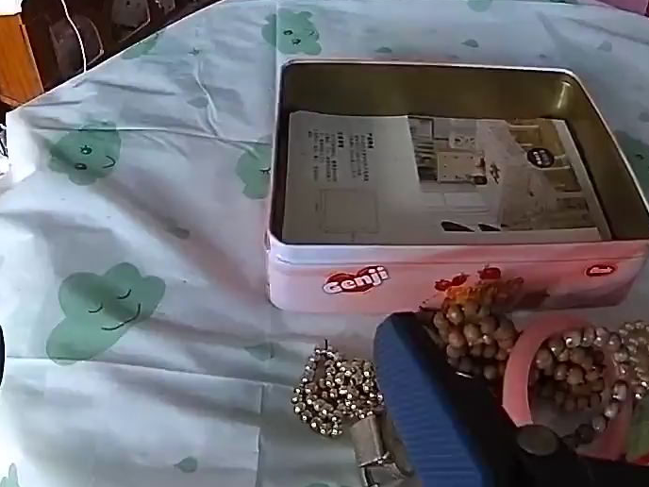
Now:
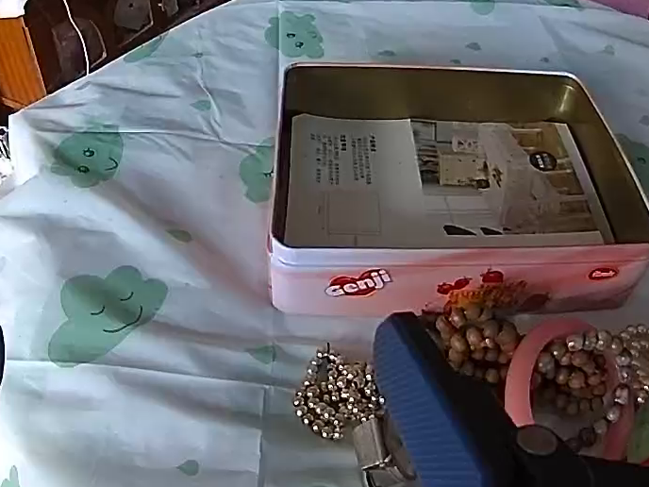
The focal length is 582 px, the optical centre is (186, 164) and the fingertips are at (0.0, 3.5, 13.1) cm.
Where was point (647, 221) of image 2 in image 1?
[645, 217]
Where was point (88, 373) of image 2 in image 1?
[86, 371]
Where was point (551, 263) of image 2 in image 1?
[549, 260]
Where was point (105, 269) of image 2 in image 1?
[102, 266]
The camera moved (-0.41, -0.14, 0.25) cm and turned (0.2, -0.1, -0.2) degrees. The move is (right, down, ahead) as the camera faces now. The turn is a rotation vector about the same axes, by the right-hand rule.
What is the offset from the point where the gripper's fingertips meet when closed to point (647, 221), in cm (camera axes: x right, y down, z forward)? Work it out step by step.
Same point in image 1: (645, 217)
Lens distortion: too large to triangulate
Depth: about 22.4 cm
Right of the camera: about 23.3 cm
Down from the camera: about 2.9 cm
Offset = (right, down, depth) - fingertips = (23.3, 2.9, 22.4) - (0.0, 3.5, 13.1) = (23.3, -0.6, 9.3) cm
Between the fingers? no
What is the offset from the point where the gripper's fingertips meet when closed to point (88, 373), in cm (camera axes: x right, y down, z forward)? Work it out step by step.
Same point in image 1: (86, 371)
Lens distortion: small
Corrected for the turn = (86, 371) rotated by (-0.2, 0.1, 0.2) degrees = (86, 373)
Shift in x = 86 - 88 = -2 px, too small to triangulate
Depth: about 24.6 cm
Right of the camera: about -4.4 cm
Down from the camera: about 9.4 cm
Offset = (right, down, depth) - fingertips = (-4.4, 9.4, 24.6) - (0.0, 3.5, 13.1) = (-4.4, 5.9, 11.5) cm
Between the fingers? no
